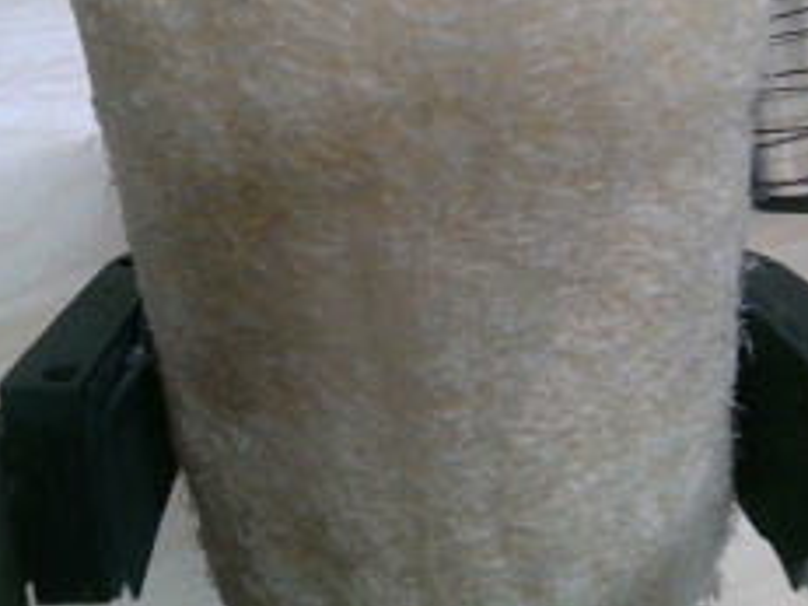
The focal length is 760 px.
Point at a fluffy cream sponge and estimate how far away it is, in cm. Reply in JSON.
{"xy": [421, 22], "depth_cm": 5.0}
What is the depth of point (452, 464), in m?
0.062
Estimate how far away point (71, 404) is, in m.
0.067
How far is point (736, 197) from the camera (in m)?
0.062
